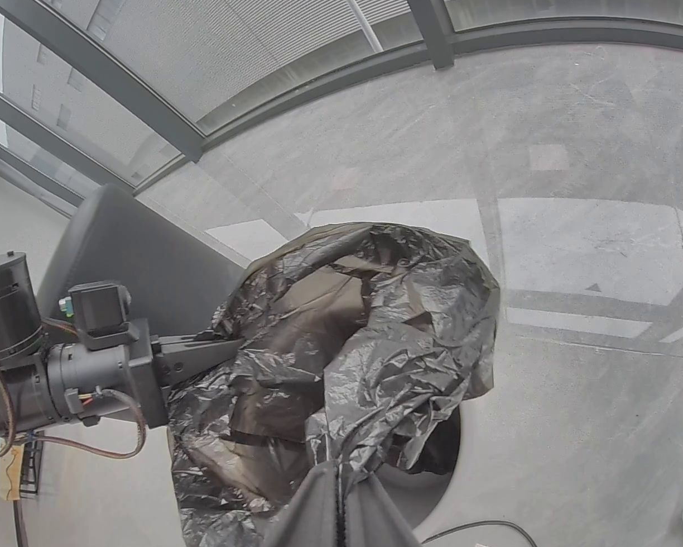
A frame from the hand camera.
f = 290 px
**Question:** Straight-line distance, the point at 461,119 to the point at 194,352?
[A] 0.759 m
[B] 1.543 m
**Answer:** A

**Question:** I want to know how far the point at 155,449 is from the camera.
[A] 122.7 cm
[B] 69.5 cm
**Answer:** B

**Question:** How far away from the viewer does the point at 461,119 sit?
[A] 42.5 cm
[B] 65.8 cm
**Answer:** B

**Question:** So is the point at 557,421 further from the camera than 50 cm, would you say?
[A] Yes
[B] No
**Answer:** B

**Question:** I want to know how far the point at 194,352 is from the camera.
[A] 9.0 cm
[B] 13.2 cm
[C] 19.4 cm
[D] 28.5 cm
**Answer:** C

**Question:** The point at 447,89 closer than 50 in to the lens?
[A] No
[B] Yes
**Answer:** B

